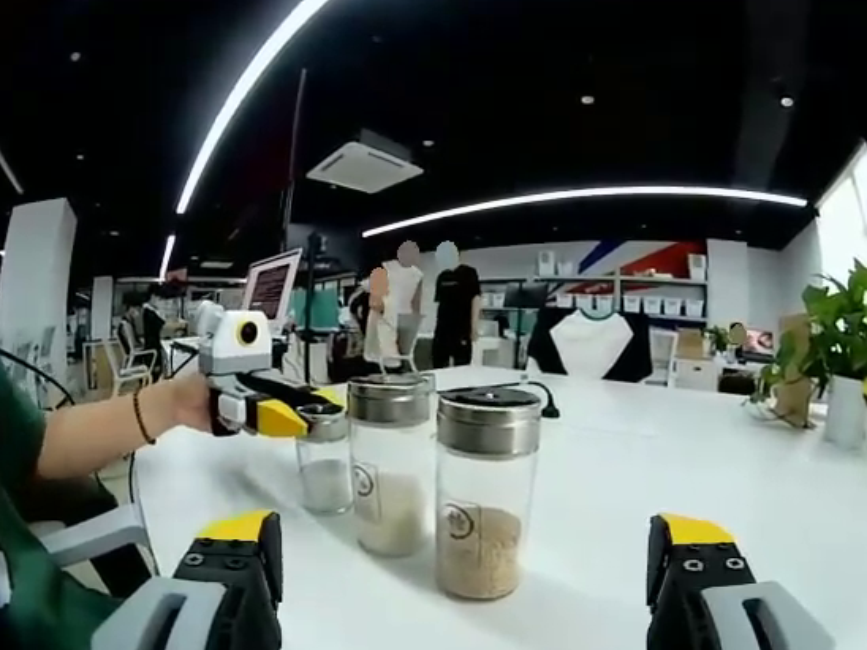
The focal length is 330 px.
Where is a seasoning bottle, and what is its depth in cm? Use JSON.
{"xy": [488, 424], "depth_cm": 14.7}
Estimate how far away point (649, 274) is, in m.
4.221
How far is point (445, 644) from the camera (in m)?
0.127
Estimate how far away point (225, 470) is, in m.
0.288
